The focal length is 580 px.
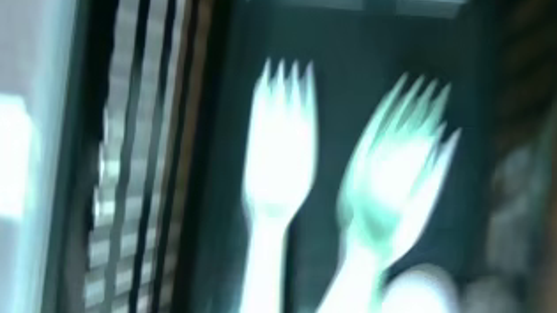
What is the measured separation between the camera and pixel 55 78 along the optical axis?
6.19 inches

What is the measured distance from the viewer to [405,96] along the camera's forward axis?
0.22 m

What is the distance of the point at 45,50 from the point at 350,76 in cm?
13.6

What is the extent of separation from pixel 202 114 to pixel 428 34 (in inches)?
3.60

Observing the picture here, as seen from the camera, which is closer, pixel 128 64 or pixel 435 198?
pixel 128 64

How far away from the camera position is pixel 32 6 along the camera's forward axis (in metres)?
0.26

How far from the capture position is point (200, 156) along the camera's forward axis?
0.747ft

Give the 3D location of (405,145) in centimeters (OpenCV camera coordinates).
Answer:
(4.9, -0.4, 21.8)

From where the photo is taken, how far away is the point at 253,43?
0.23 m

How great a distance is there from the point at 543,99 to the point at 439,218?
5.8 centimetres

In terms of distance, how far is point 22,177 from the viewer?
0.26m

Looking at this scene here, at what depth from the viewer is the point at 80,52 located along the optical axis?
15.6 centimetres

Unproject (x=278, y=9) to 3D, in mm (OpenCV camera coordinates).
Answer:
(0, -58, 228)

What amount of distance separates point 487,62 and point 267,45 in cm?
8.5

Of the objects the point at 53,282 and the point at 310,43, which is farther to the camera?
the point at 310,43

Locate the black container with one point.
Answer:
(158, 168)

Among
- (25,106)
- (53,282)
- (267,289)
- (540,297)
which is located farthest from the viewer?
(25,106)

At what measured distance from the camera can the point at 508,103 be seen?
8.22 inches

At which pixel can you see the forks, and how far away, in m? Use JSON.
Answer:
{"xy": [274, 152], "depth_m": 0.229}
